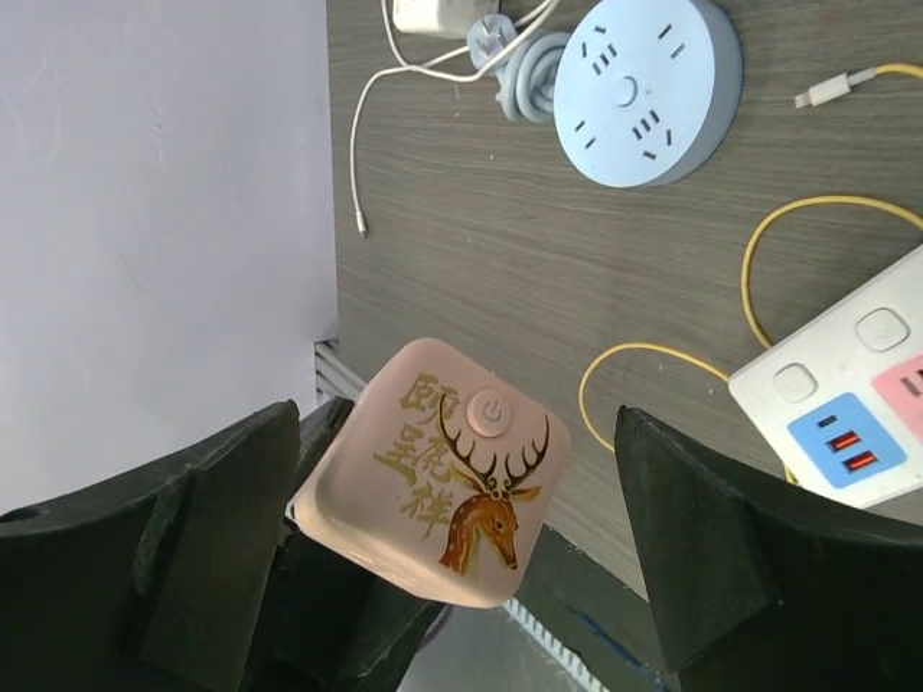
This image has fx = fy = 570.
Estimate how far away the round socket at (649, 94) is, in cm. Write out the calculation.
Real span ~ 10.3 cm
Edge pixels: (554, 94), (740, 94)
Span in the image = 740 - 554 = 186 px
Depth = focal length * real span / span in the image = 570 * 10.3 / 186 = 31.6 cm
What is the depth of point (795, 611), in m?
0.067
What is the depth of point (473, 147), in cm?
45.5
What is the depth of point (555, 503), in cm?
45.9
